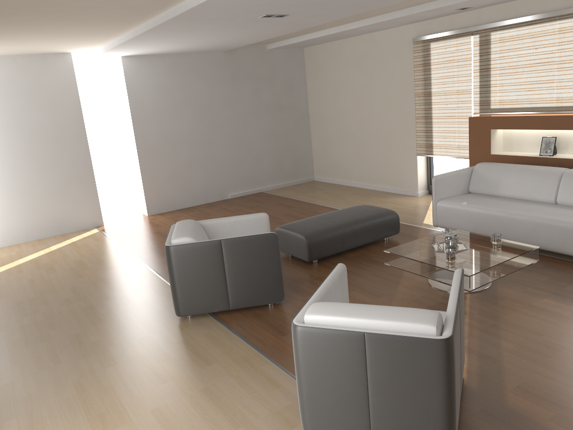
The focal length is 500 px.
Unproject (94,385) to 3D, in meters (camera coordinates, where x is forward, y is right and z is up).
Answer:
(3.26, -1.26, -1.12)

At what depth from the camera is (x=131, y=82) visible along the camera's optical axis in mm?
7672

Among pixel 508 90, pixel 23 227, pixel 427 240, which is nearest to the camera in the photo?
pixel 427 240

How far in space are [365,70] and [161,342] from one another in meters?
5.84

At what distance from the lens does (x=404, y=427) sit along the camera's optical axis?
228 centimetres

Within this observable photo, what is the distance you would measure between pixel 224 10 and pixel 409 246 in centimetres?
271

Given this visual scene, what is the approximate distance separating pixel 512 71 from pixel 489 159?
1.10 m

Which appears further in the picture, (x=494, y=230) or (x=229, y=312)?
(x=494, y=230)

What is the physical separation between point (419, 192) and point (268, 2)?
4.25 m

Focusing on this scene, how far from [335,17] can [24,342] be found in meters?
4.52

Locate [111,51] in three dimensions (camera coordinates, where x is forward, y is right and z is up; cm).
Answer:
(683, -242, 225)

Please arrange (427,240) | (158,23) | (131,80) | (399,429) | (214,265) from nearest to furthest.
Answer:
(399,429) → (214,265) → (427,240) → (158,23) → (131,80)

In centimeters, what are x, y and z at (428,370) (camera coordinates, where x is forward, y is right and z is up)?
(216, 62, -68)

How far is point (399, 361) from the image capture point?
86.9 inches

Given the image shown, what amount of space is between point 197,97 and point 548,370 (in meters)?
6.79

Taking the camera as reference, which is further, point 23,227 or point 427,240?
point 23,227

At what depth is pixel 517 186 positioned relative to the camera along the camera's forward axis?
17.8ft

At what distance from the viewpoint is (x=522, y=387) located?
281cm

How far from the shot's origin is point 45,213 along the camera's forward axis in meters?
7.29

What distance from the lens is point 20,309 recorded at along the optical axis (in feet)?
15.4

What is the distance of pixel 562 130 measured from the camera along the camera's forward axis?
18.9ft

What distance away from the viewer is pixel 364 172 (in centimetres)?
857

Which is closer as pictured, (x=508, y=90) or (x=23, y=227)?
(x=508, y=90)
